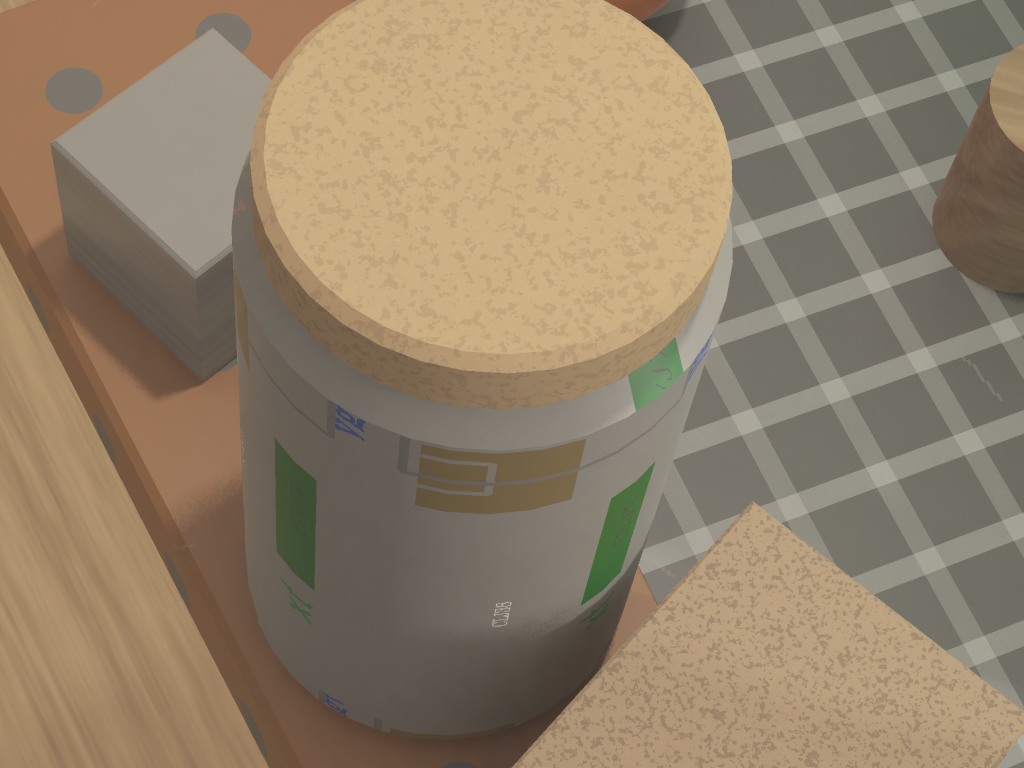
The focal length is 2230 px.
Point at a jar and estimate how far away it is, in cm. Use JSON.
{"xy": [468, 346], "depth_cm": 31.8}
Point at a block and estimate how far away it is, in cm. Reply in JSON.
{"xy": [166, 195], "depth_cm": 45.3}
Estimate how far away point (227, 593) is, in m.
0.460
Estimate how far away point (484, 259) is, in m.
0.325
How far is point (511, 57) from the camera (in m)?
0.343
